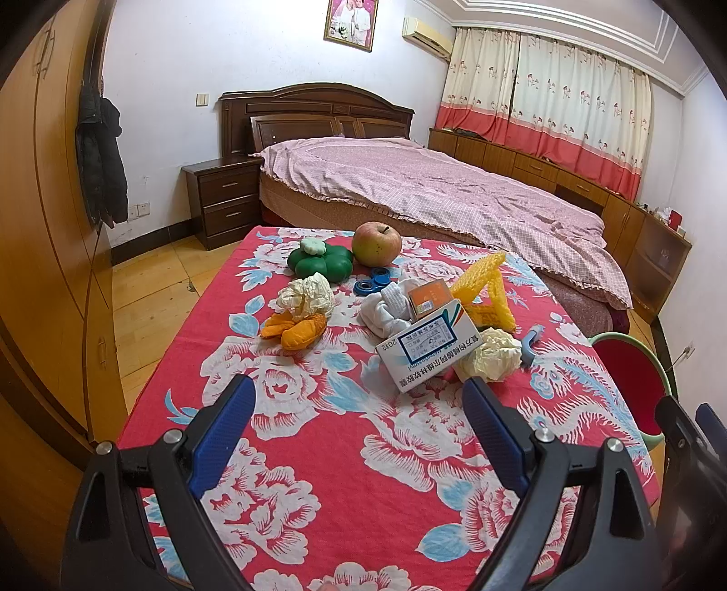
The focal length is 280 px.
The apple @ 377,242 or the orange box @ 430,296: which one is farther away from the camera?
The apple, it's more distant.
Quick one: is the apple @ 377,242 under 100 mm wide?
yes
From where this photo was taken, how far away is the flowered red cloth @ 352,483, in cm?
Roughly 17.6 cm.
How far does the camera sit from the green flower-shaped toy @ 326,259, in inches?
The depth is 15.0 in.
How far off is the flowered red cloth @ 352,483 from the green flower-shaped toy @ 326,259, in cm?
They're about 28.3 cm apart.
